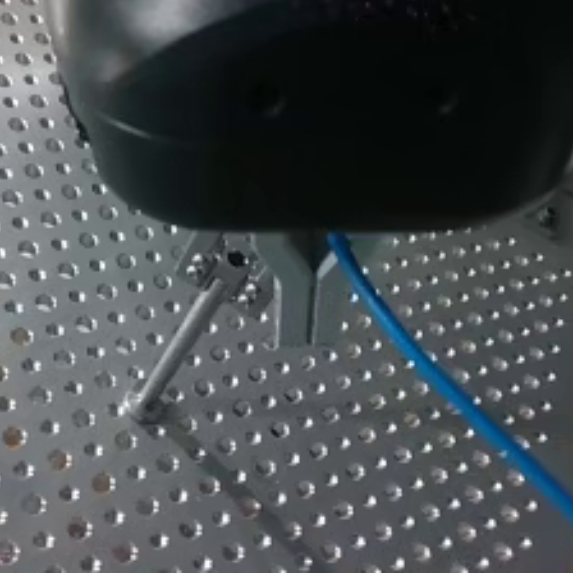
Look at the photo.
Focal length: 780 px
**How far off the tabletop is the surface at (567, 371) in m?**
around 0.000 meters

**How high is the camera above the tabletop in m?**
around 0.313 meters

